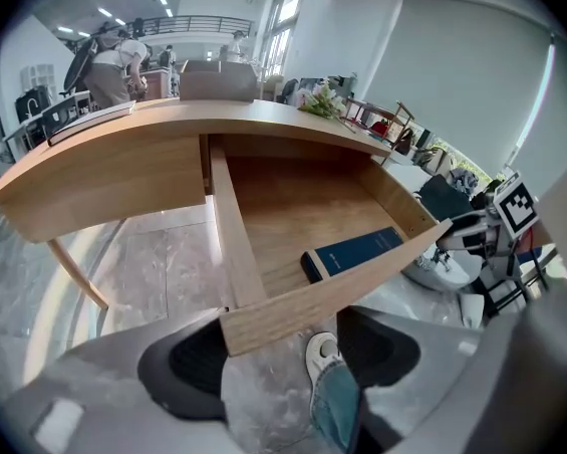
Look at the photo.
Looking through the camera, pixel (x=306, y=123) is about 0.202 metres away.
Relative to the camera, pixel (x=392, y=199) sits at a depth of 0.275 metres.
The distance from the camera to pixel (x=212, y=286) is 0.418 metres.
